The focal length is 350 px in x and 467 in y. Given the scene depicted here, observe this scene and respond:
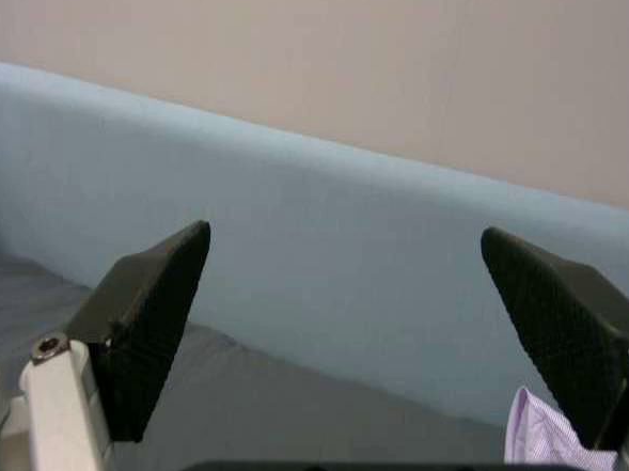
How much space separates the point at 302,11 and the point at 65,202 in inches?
26.13

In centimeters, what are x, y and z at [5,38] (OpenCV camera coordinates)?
(-81.6, -38.9, 91.5)

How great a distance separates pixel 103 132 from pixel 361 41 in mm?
612

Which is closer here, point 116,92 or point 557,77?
point 557,77

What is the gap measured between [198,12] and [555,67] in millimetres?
772

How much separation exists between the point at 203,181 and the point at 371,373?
48.5 cm

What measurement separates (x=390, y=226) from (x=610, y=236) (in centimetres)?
40.8

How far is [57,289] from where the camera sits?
0.795 meters

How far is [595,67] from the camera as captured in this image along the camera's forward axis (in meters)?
0.669

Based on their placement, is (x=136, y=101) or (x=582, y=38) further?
(x=136, y=101)

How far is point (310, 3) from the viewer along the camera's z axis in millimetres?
746

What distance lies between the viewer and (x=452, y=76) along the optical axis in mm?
726

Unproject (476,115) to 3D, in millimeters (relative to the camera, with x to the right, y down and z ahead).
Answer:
(347, -191, 734)

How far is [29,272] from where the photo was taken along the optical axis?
0.828 meters

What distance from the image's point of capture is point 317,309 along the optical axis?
75.1 centimetres

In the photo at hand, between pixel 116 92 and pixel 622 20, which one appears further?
pixel 116 92

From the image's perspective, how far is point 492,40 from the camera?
694 millimetres

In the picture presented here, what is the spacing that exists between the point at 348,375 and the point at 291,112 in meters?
0.466

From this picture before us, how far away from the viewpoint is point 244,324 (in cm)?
78.5

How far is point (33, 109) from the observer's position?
82.8 cm

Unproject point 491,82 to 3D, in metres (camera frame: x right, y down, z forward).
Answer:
(0.369, -0.238, 0.714)
